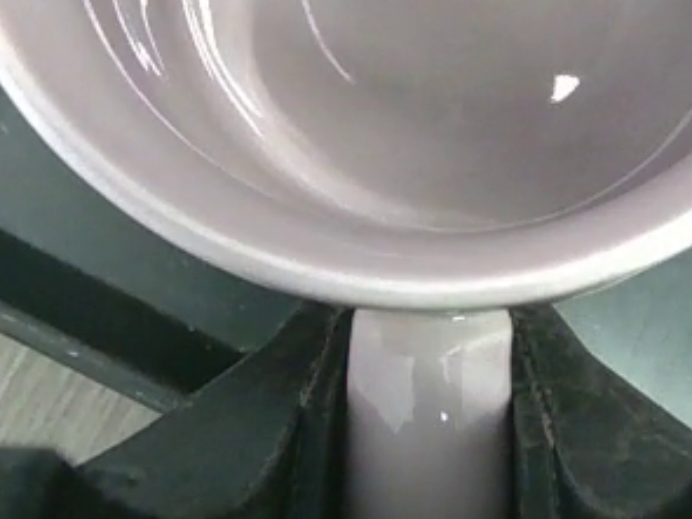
* **the surface at (148, 484) range from camera:** 7.5 cm
* **less depth (the surface at (163, 17) vs the surface at (327, 477)):** The surface at (327, 477)
* **distance the surface at (163, 17) to the surface at (303, 167):** 2.9 cm
